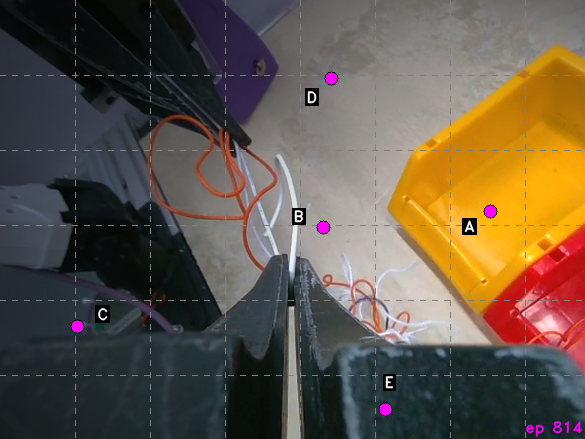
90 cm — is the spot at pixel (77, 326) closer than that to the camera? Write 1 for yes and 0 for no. 1
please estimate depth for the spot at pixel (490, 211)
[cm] 35.6 cm
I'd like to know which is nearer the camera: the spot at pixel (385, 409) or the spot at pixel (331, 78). the spot at pixel (385, 409)
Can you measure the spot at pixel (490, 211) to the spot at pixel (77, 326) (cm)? 48.8 cm
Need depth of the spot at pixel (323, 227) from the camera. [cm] 42.2 cm
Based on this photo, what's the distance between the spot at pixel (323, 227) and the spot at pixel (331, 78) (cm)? 20.2 cm
